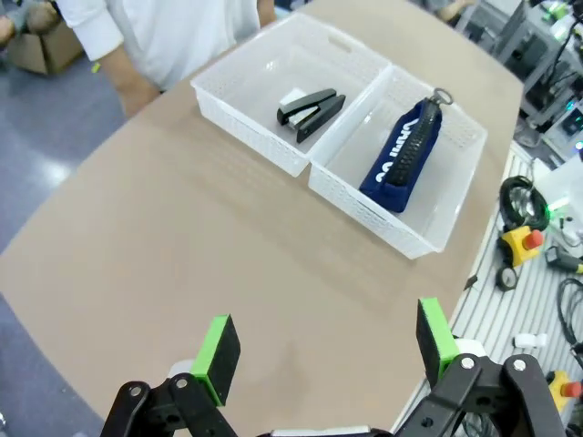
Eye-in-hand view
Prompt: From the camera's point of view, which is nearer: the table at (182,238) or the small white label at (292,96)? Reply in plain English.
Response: The table.

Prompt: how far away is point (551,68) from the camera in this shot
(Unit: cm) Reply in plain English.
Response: Close to 167.6 centimetres.

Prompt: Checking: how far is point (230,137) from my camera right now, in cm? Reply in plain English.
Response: Around 50.8 centimetres.

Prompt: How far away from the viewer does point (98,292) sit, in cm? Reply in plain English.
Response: 38.3 centimetres, roughly.

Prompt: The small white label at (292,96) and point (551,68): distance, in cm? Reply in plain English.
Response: Around 237.4 centimetres, point to point.

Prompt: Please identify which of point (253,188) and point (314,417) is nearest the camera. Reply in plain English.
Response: Point (314,417).

